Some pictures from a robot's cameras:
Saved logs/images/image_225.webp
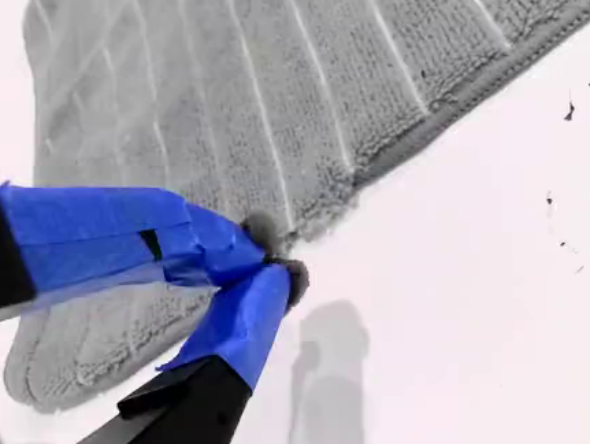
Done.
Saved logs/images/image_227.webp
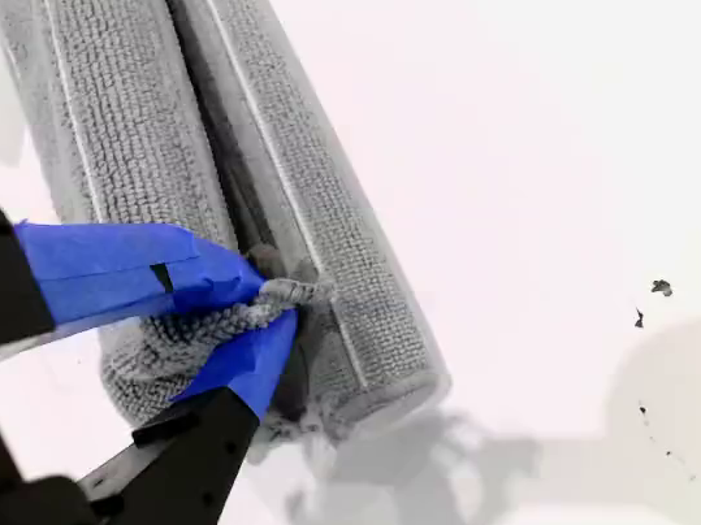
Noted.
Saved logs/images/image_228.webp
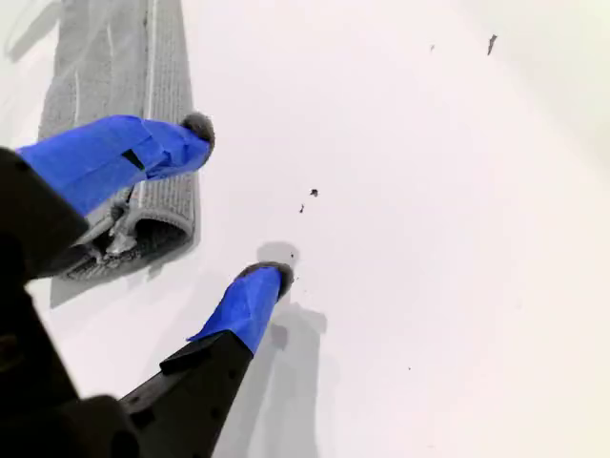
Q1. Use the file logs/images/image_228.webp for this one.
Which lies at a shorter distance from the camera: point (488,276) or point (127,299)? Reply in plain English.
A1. Point (488,276) is nearer the lens.

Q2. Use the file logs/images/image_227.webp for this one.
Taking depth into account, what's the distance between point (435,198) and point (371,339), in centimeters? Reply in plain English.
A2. I get 3.5 cm.

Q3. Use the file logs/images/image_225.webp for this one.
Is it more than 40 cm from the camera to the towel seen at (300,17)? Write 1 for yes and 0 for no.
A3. 0

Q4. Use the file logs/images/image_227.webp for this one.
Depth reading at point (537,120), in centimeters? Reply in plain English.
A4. Roughly 12.1 cm from the viewpoint.

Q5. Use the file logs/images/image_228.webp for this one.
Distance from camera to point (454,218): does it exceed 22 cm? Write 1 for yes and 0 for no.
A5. 0

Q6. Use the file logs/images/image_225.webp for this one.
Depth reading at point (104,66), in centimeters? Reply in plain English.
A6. Close to 23.8 cm.

